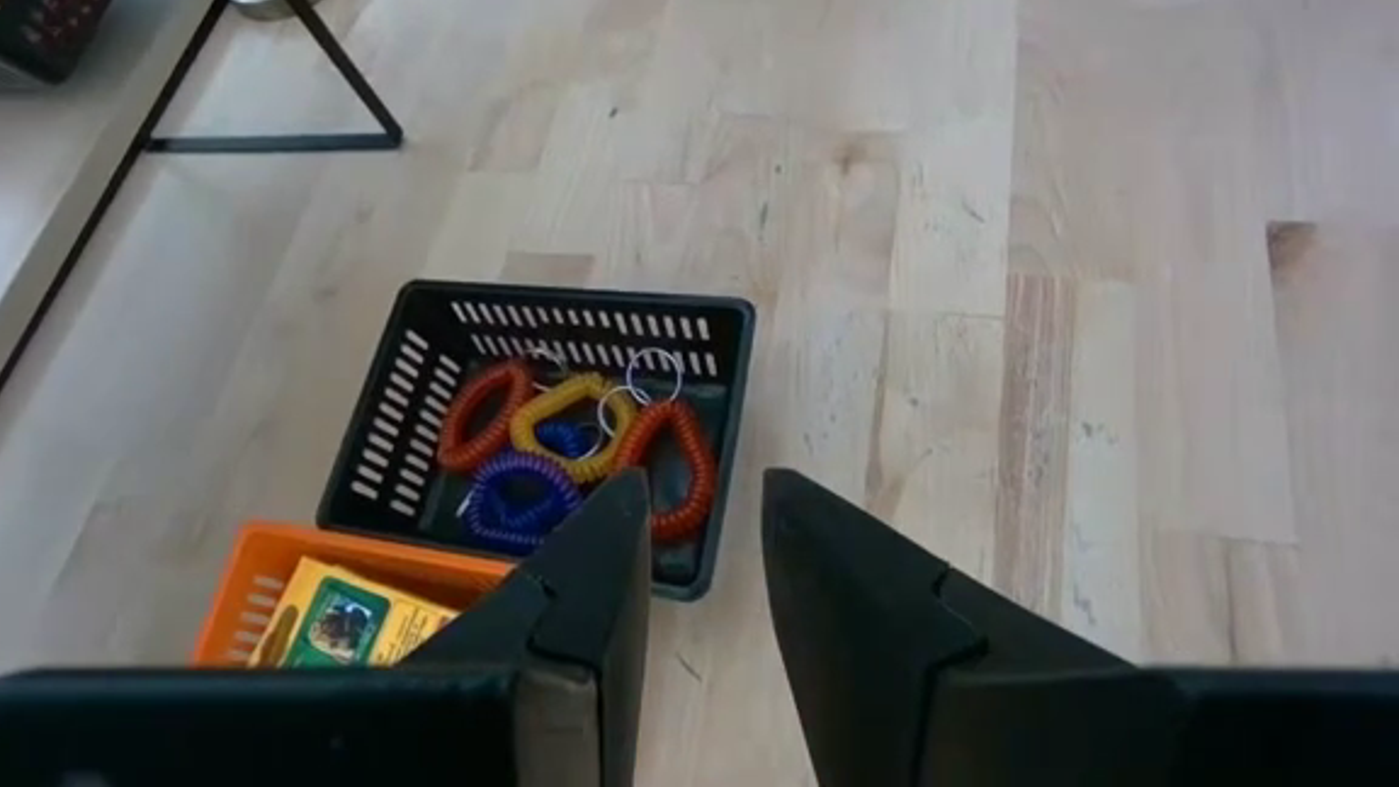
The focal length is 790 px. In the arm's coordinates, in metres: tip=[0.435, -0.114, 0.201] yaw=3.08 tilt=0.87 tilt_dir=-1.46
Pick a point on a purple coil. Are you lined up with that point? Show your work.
Purple coil: at (511, 528)
Spot straight below the gripper: (771, 680)
Error right in the image ≈ -0.099 m
Error up in the image ≈ 0.059 m
Image right, in the arm's axes = (cos(yaw), sin(yaw)) = (cos(3.08), sin(3.08)) = (-0.998, 0.062)
Image up, in the arm's axes = (-sin(yaw), cos(yaw)) = (-0.062, -0.998)
Move = error right × image right + error up × image up = -0.099 × (-0.998, 0.062) + 0.059 × (-0.062, -0.998) = (0.095, -0.065) m
New position = tip + move = (0.435, -0.114) + (0.095, -0.065) = (0.530, -0.179) m
Distance to move = √(0.095² + (-0.065)²) = 0.115 m
Lined up (within 0.02 m)? 0.115 ≥ 0.02, so no
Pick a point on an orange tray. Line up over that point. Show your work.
Orange tray: at (452, 579)
Spot straight below the gripper: (771, 680)
Error right in the image ≈ -0.108 m
Error up in the image ≈ 0.031 m
Image right, in the arm's axes = (cos(yaw), sin(yaw)) = (cos(3.08), sin(3.08)) = (-0.998, 0.062)
Image up, in the arm's axes = (-sin(yaw), cos(yaw)) = (-0.062, -0.998)
Move = error right × image right + error up × image up = -0.108 × (-0.998, 0.062) + 0.031 × (-0.062, -0.998) = (0.106, -0.038) m
New position = tip + move = (0.435, -0.114) + (0.106, -0.038) = (0.541, -0.152) m
Distance to move = √(0.106² + (-0.038)²) = 0.113 m
Lined up before moving (within 0.02 m)? 0.113 ≥ 0.02, so no
